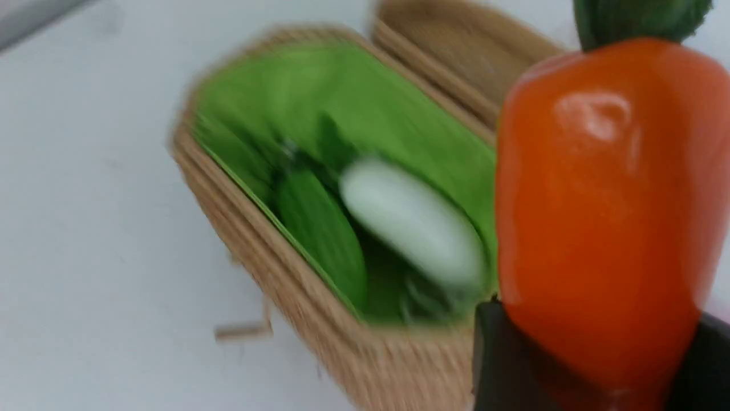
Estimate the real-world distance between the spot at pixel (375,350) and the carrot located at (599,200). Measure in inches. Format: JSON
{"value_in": 8.0}
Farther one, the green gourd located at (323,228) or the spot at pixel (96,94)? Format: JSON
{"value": "spot at pixel (96,94)"}
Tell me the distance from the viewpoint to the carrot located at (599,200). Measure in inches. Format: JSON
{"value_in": 3.3}
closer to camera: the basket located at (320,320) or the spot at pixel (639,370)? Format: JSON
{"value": "spot at pixel (639,370)"}
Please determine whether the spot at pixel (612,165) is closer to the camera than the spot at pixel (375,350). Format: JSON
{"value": true}
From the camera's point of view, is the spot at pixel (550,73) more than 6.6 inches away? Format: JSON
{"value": false}
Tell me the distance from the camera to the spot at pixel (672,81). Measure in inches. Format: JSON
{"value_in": 3.0}
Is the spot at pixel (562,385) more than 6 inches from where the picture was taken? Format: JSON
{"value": false}
